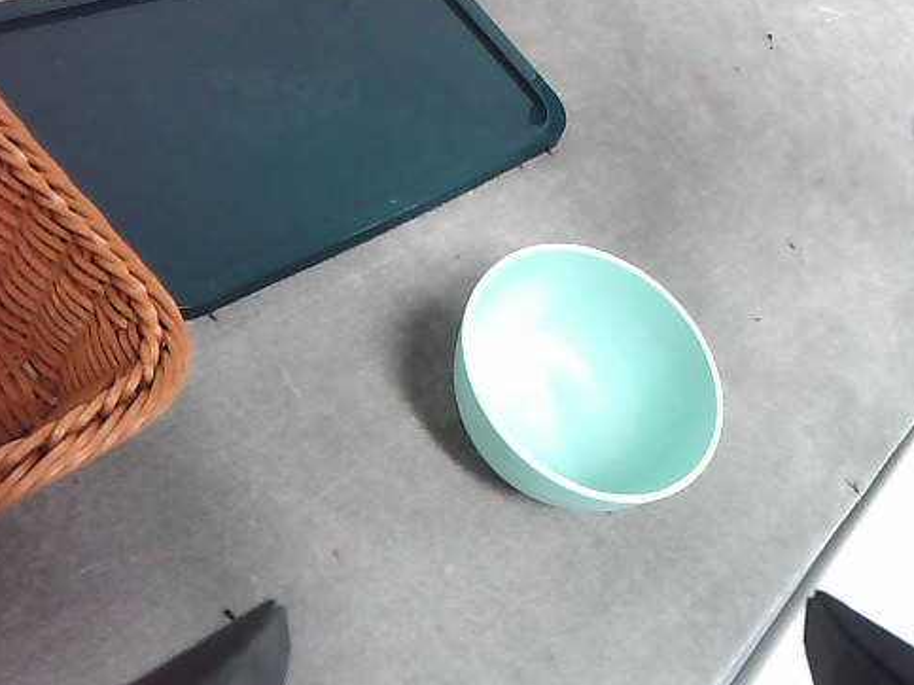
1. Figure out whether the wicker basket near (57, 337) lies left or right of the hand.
Left
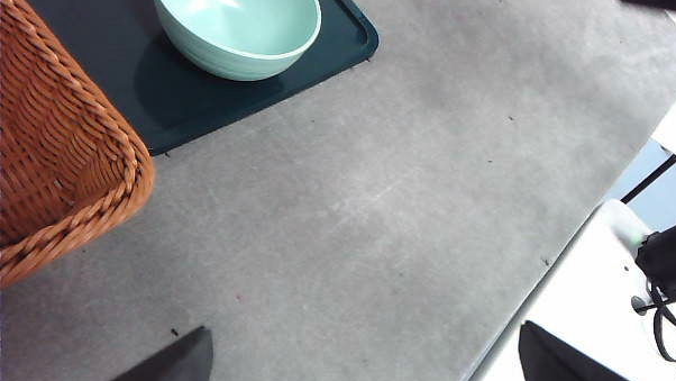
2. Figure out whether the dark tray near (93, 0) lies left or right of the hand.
Left
